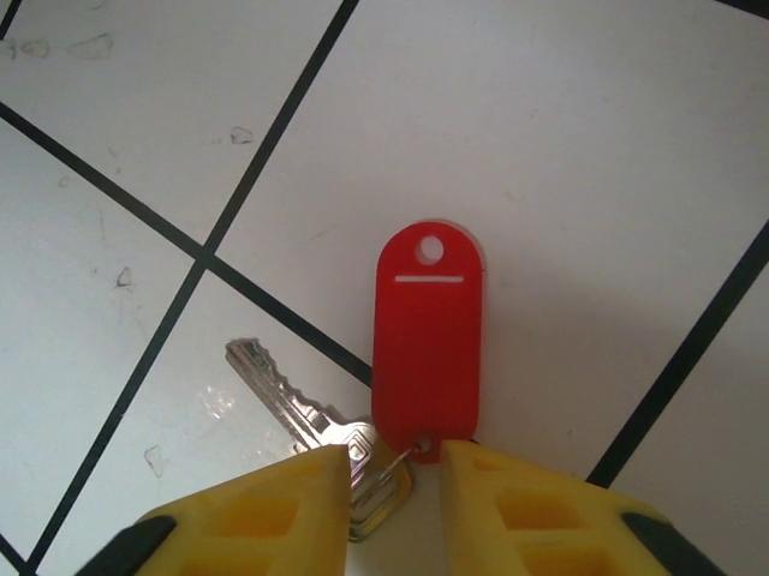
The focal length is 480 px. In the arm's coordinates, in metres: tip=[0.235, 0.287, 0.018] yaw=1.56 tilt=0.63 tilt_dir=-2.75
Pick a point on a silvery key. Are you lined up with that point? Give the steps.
Silvery key: at (282, 389)
Spot straight below the gripper: (402, 460)
Offset right in the picture: about -0.028 m
Offset up in the picture: about 0.015 m
Picture right, in the arm's axes = (cos(yaw), sin(yaw)) = (cos(1.56), sin(1.56)) = (0.011, 1.000)
Picture up, in the arm's axes = (-sin(yaw), cos(yaw)) = (-1.000, 0.011)
Move = offset right * picture right + offset up * picture up = -0.028 * (0.011, 1.000) + 0.015 * (-1.000, 0.011) = (-0.015, -0.028) m
Goal = tip + move = (0.235, 0.287) + (-0.015, -0.028) = (0.220, 0.259) m
Length of the move = sqrt((-0.015)^2 + (-0.028)^2) = 0.032 m
Lined up (within 0.02 m)? 0.032 >= 0.02, so no
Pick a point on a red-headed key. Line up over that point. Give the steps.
Red-headed key: at (427, 337)
Spot straight below the gripper: (402, 460)
Offset right in the picture: about 0.007 m
Offset up in the picture: about 0.026 m
Picture right, in the arm's axes = (cos(yaw), sin(yaw)) = (cos(1.56), sin(1.56)) = (0.011, 1.000)
Picture up, in the arm's axes = (-sin(yaw), cos(yaw)) = (-1.000, 0.011)
Move = offset right * picture right + offset up * picture up = 0.007 * (0.011, 1.000) + 0.026 * (-1.000, 0.011) = (-0.026, 0.007) m
Goal = tip + move = (0.235, 0.287) + (-0.026, 0.007) = (0.209, 0.294) m
Length of the move = sqrt((-0.026)^2 + 0.007^2) = 0.027 m
Lined up already (within 0.02 m)? 0.027 >= 0.02, so no
